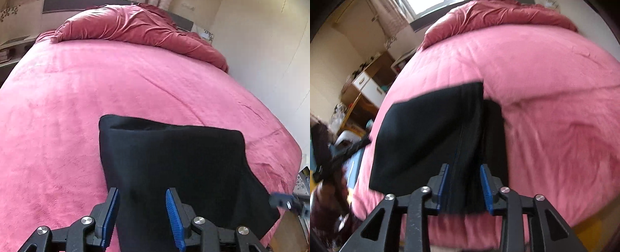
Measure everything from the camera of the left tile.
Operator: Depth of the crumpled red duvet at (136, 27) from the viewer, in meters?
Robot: 0.903 m
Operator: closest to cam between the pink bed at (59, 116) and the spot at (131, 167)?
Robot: The spot at (131, 167)
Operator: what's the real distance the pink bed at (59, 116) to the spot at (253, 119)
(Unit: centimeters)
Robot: 73.4 cm
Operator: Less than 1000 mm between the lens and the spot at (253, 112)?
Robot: Yes
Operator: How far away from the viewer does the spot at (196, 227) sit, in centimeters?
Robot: 6.6 cm
